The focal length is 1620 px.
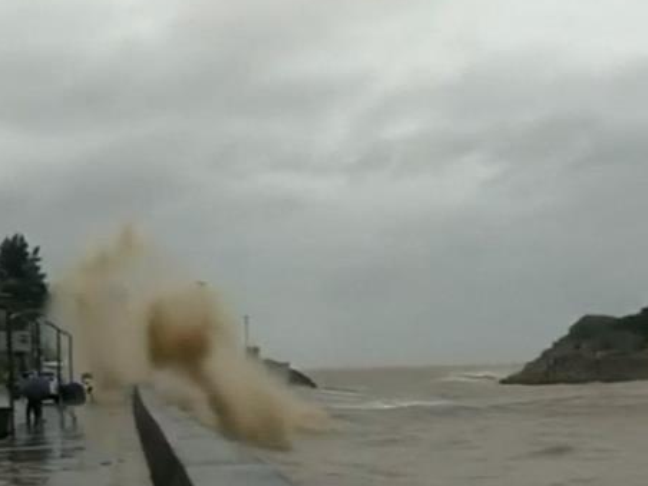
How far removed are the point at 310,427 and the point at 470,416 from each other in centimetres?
1464

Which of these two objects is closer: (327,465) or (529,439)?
(327,465)

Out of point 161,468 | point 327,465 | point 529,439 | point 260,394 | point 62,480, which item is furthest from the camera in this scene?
point 260,394

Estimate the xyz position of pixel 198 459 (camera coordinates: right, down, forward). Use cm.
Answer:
(-103, 178, 1320)

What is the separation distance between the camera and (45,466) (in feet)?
88.3

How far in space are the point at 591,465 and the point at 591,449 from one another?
727 centimetres

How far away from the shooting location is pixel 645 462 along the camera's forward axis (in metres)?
44.4

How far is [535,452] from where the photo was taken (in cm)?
4979

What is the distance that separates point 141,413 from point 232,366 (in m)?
45.1

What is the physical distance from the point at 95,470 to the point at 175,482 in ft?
40.5

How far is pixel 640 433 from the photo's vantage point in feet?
199

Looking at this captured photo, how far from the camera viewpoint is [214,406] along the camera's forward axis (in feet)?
223

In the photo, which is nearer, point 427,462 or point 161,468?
point 161,468

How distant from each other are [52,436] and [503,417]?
41.0 m

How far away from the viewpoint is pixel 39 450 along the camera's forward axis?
104 ft

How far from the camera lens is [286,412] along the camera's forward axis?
219 ft

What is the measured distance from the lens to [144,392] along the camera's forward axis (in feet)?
140

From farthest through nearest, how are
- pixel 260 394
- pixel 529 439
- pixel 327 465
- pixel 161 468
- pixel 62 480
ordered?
1. pixel 260 394
2. pixel 529 439
3. pixel 327 465
4. pixel 62 480
5. pixel 161 468

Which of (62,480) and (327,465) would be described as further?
(327,465)

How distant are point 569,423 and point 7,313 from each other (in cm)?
3513

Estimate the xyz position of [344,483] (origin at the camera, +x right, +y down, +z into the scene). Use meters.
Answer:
(0.49, 5.65, 37.76)

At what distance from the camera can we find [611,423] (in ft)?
228

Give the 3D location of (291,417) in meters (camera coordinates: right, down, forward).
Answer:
(-1.33, 7.20, 66.27)
